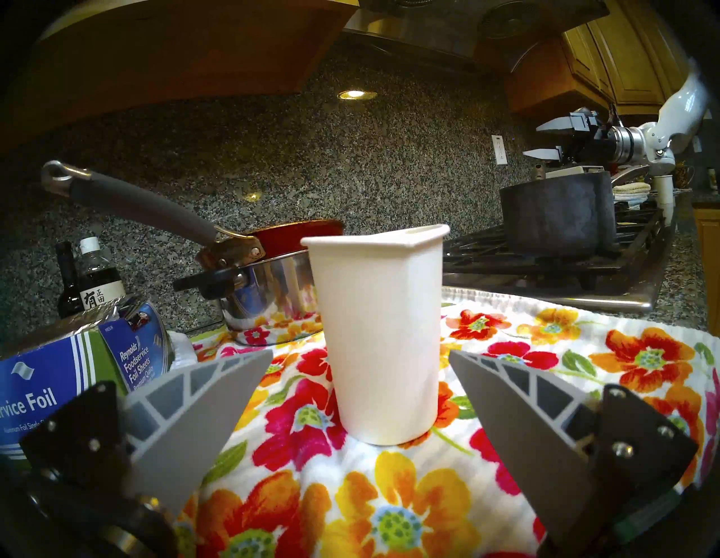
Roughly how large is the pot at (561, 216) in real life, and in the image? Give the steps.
Real span ≈ 13.6 cm
Edge pixels: (503, 224), (614, 211)
Span in pixels = √((614 - 503)² + (224 - 211)²) = 112 px
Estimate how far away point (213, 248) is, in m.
0.28
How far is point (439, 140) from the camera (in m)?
0.81
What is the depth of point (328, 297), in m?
0.12
